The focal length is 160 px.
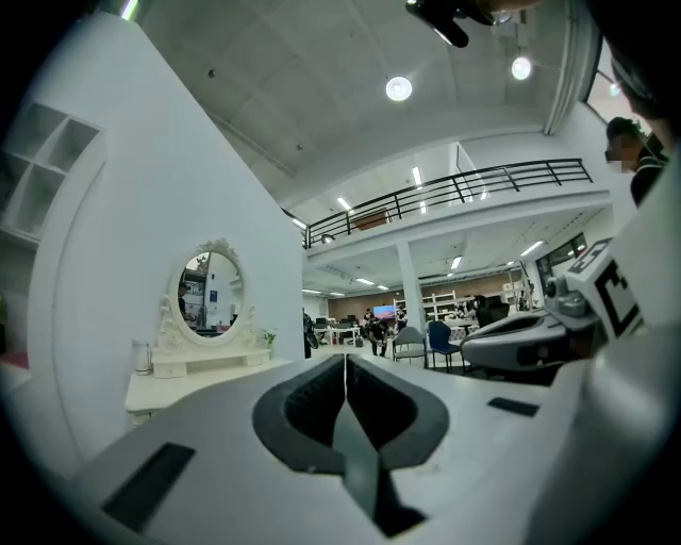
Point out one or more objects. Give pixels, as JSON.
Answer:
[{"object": "table", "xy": [197, 376]}]

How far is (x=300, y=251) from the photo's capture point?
5.989 feet

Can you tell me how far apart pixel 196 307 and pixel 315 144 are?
5.205 metres

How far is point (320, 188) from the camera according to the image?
15.442 feet

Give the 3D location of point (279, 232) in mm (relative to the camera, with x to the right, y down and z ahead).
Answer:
(-643, -421, 1553)

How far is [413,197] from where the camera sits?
3509 millimetres

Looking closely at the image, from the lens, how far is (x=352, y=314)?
20.064ft

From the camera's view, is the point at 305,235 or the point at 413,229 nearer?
the point at 413,229

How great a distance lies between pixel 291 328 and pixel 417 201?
3.722 metres

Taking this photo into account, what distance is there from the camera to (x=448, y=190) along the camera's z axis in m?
3.047

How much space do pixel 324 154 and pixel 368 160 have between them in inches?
60.46

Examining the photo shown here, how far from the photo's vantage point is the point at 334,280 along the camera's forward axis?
5452 millimetres

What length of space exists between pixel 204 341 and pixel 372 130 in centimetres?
551.4

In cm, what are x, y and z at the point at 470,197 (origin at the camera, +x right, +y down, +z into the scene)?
(295.2, -174.8, 288.3)

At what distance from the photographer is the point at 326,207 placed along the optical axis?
5.968 metres

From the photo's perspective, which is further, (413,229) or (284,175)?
(284,175)

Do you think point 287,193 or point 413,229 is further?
point 287,193

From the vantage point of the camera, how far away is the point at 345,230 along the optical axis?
403.9cm
